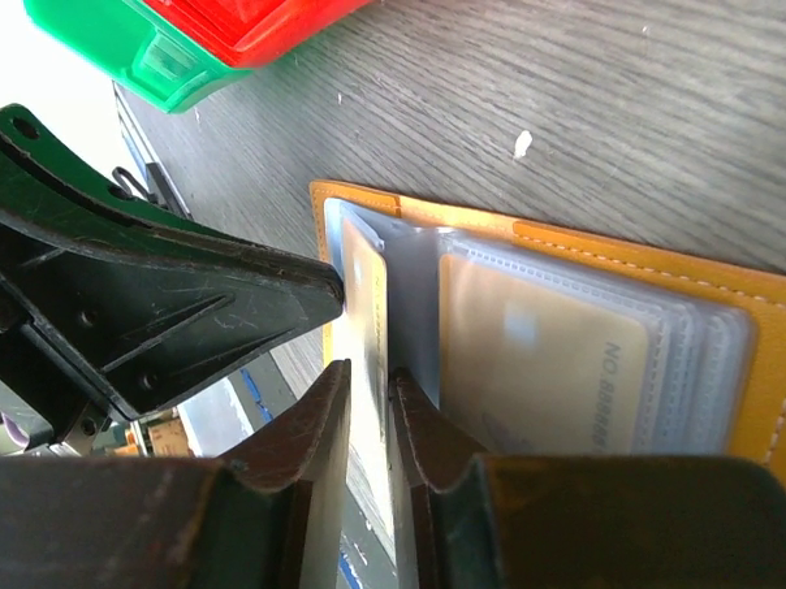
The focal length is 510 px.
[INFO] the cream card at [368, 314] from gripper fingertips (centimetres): 1.7
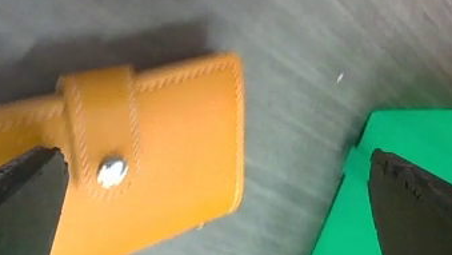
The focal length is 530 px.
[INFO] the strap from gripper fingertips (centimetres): 3.7
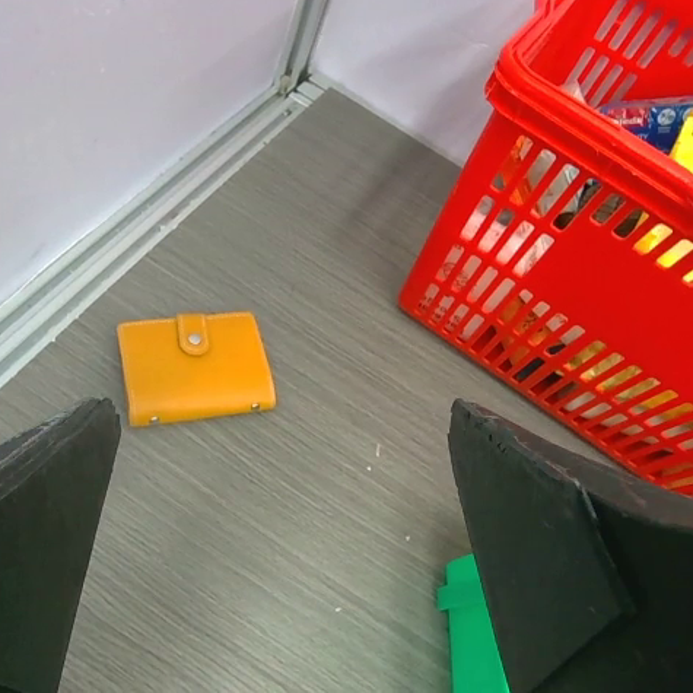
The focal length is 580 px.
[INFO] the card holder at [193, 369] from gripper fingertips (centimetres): 26.0
